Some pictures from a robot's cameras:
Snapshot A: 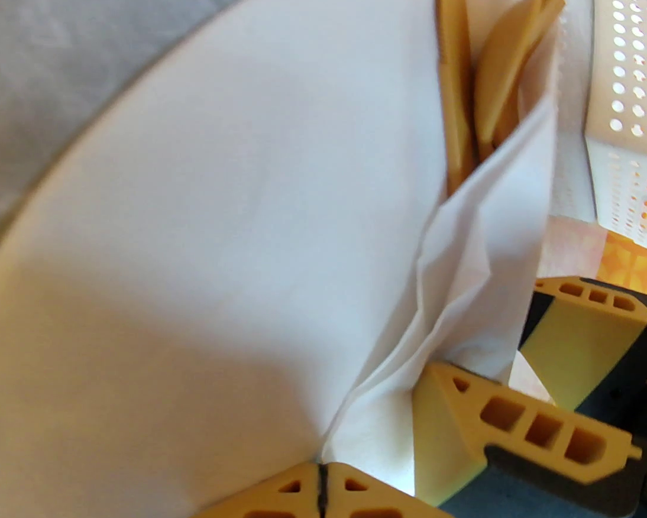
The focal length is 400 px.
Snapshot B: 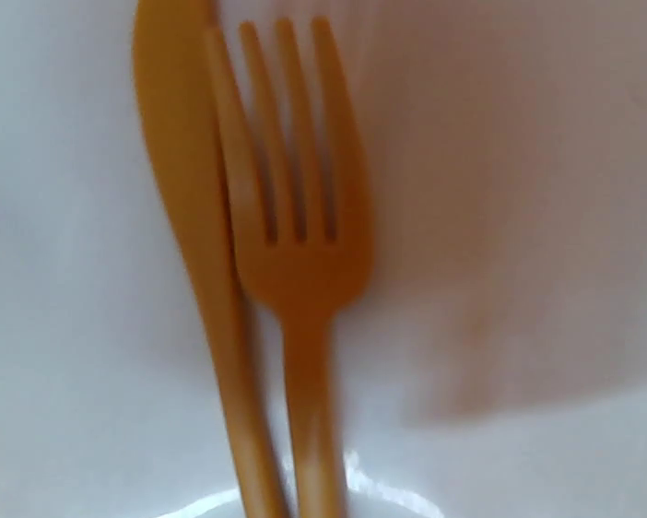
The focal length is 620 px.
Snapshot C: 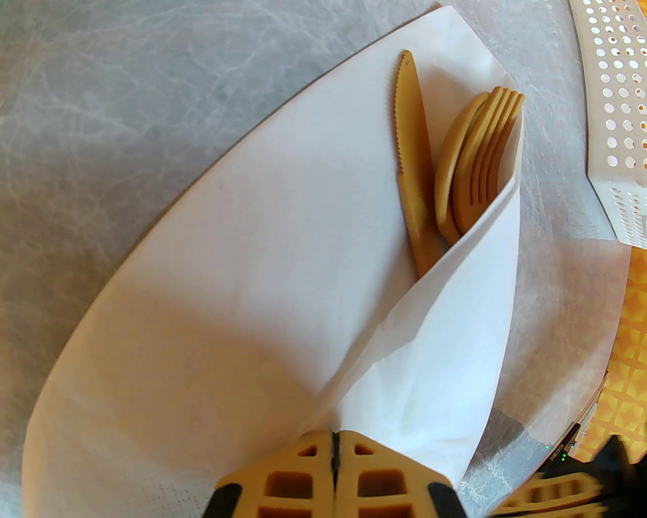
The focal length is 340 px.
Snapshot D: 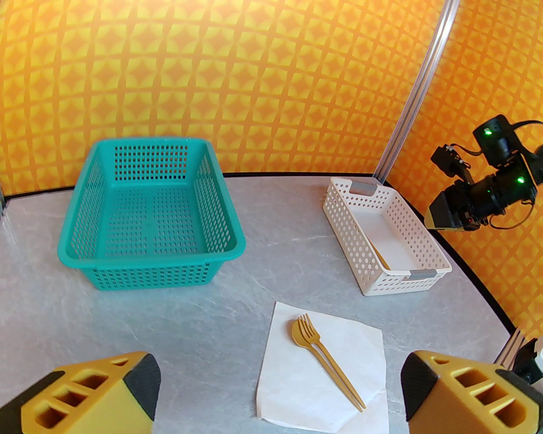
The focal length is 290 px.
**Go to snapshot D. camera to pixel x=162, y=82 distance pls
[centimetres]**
around 49.0 cm

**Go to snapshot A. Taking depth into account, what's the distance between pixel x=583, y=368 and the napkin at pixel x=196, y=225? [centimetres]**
around 14.2 cm

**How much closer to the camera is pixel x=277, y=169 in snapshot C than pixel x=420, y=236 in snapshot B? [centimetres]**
3.1 cm

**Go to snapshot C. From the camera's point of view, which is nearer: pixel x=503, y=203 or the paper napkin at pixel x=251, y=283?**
the paper napkin at pixel x=251, y=283

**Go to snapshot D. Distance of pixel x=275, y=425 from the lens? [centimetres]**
around 29.4 cm

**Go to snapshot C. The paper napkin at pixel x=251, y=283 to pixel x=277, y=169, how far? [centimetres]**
around 2.5 cm

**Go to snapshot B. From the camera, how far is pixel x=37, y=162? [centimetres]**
around 10.6 cm

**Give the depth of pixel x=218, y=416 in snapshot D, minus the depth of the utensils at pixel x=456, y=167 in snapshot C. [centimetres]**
19.6 cm

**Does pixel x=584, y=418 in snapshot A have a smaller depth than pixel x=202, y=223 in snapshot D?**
yes

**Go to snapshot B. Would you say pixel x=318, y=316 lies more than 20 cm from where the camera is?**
no

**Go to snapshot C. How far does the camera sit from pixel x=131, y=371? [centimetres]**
around 6.1 cm

